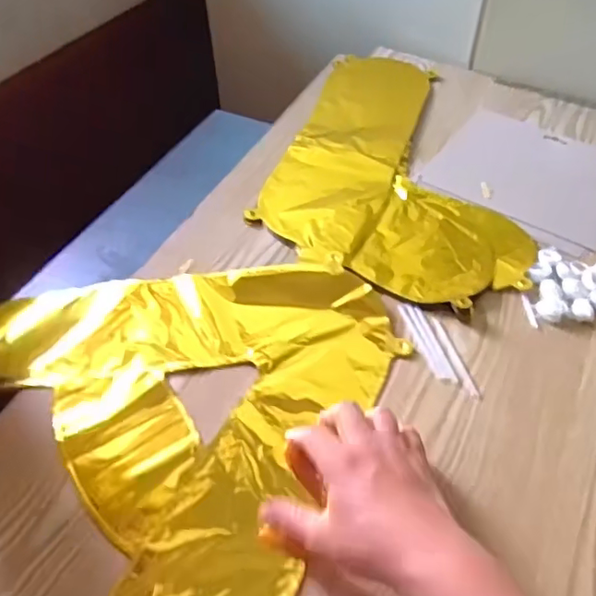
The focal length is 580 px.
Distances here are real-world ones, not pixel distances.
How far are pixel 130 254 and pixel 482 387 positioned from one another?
0.377 metres

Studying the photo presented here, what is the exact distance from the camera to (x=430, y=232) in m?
0.587

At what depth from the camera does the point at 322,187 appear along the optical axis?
619 mm

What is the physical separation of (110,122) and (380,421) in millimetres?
838

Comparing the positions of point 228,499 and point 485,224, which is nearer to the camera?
point 228,499

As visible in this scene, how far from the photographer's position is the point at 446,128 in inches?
27.95

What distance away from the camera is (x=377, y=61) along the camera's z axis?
2.654 feet

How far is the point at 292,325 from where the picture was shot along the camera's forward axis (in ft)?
1.673

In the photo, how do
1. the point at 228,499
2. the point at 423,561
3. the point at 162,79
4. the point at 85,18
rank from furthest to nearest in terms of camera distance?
the point at 162,79, the point at 85,18, the point at 228,499, the point at 423,561

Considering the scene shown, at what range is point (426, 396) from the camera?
1.537 ft

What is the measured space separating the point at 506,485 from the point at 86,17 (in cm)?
94.3

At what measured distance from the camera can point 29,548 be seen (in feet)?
1.308

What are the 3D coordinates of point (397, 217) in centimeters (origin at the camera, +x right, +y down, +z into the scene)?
(10.3, -8.4, 60.0)

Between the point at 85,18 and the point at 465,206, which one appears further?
the point at 85,18

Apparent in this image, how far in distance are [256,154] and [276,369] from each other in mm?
315

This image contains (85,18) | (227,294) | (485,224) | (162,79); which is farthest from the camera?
(162,79)

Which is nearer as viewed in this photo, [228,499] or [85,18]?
[228,499]

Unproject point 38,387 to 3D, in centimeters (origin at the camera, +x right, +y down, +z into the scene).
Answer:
(-21.1, 7.3, 47.0)

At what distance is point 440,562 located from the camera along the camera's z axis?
30.8 cm

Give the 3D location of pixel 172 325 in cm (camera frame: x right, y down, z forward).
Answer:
(-11.1, 2.4, 51.1)

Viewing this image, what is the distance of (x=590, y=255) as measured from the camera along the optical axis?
566 mm

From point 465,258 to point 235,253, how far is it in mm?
225

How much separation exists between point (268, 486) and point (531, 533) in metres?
0.183
